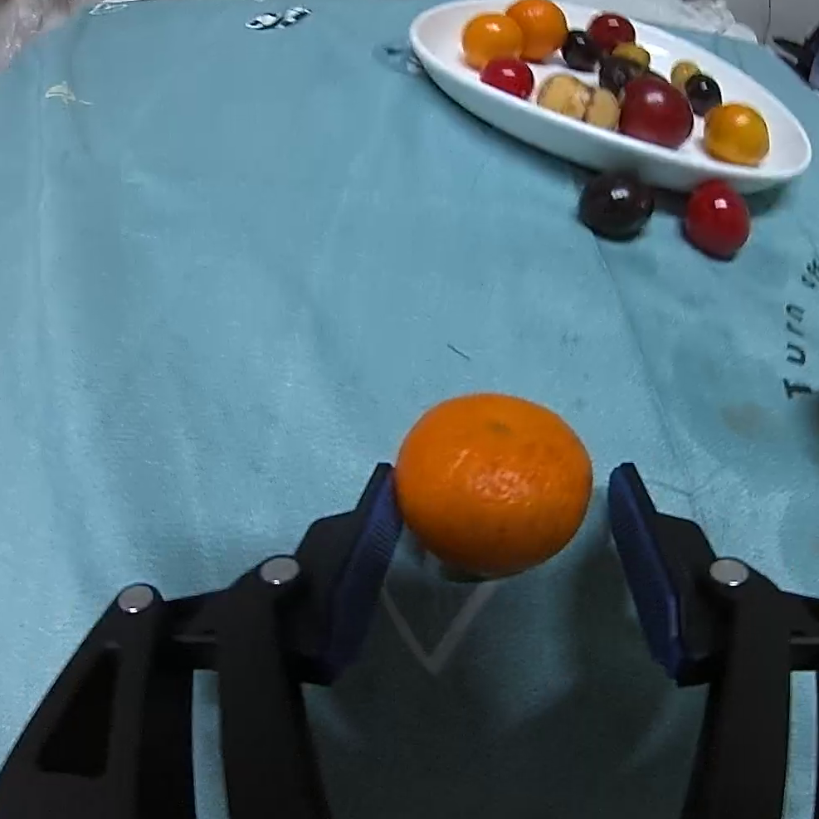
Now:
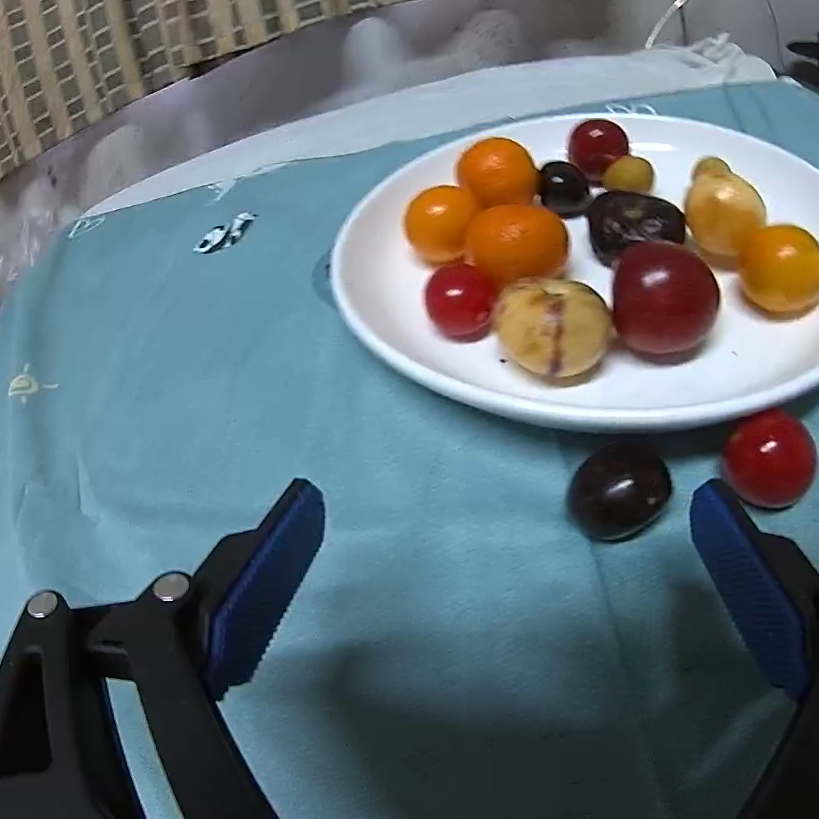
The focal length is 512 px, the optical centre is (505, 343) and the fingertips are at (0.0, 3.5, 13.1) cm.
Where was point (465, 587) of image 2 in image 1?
[500, 238]
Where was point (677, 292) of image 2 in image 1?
[667, 110]
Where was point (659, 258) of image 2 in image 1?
[657, 88]
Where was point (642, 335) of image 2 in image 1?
[639, 128]
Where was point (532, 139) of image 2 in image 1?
[566, 10]
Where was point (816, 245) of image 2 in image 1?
[763, 123]
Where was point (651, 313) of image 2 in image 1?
[648, 116]
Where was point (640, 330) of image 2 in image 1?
[638, 125]
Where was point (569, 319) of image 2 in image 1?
[598, 98]
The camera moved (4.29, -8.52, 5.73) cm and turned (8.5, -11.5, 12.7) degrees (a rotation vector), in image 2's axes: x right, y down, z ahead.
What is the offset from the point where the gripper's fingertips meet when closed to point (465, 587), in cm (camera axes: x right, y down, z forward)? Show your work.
Same point in image 1: (500, 238)
Lens distortion: too large to triangulate
Estimated depth ≈ 13.6 cm
Right of the camera ≈ -1.1 cm
Down from the camera ≈ 7.1 cm
Offset = (right, down, depth) − fingertips = (-1.1, 7.1, 13.6) − (0.0, 3.5, 13.1) = (-1.1, 3.6, 0.5) cm
Would the fingertips close on that exact spot? no
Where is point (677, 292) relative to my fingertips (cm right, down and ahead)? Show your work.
Same point in image 1: (667, 110)
Lens distortion: too large to triangulate
Estimated depth ≈ 16.4 cm
Right of the camera ≈ 5.8 cm
Down from the camera ≈ -1.7 cm
Offset = (right, down, depth) − fingertips = (5.8, -1.7, 16.4) − (0.0, 3.5, 13.1) = (5.8, -5.2, 3.3) cm
Would the fingertips close on that exact spot? no
